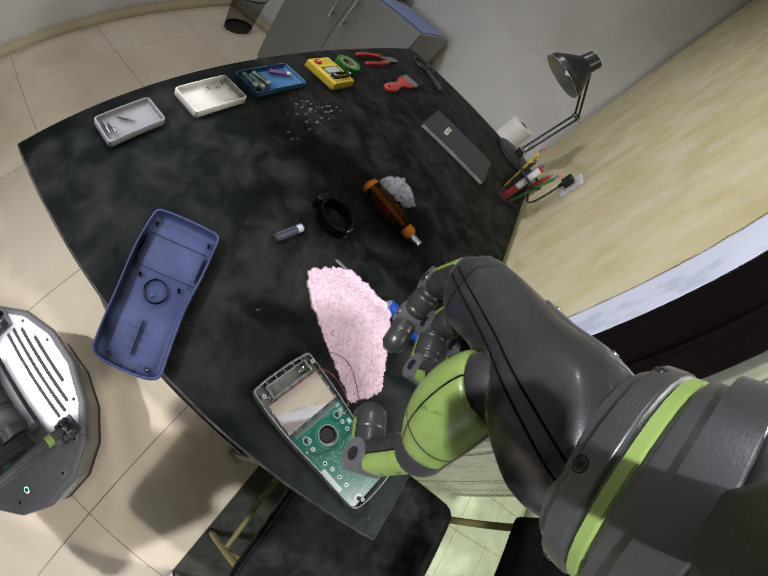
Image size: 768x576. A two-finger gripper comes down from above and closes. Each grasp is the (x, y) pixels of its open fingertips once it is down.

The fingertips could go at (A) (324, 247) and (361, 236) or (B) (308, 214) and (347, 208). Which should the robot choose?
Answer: B

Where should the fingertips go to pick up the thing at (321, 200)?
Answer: [[303, 216], [360, 226]]

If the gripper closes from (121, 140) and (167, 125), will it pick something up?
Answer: No

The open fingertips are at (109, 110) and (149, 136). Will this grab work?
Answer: Yes

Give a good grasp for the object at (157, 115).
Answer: [[95, 138], [141, 121]]

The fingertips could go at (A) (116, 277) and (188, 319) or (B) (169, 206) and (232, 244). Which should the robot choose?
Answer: A

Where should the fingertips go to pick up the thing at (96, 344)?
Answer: [[118, 273], [194, 307]]

